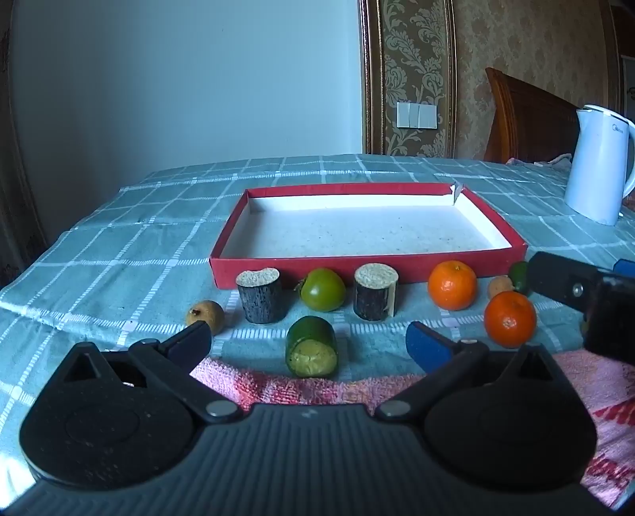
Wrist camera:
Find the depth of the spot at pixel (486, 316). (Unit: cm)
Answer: About 19.0 centimetres
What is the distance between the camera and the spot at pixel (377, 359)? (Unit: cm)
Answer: About 19.0 centimetres
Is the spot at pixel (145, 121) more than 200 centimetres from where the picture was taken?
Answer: No
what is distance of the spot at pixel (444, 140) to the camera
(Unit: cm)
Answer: About 98.6 centimetres
